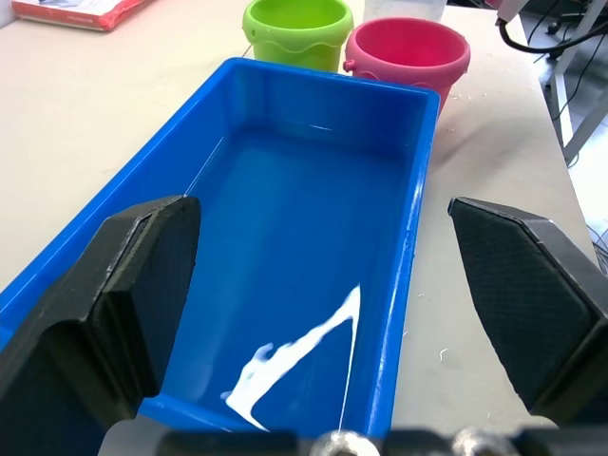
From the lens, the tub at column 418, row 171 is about 248 millimeters away.
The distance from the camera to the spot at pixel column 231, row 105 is 349 millimeters.
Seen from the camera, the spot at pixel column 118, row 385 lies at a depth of 63 millimeters.
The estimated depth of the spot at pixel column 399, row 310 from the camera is 184 millimeters.
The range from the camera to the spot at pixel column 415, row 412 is 213 millimeters.
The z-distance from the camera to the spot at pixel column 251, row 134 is 381 millimeters.
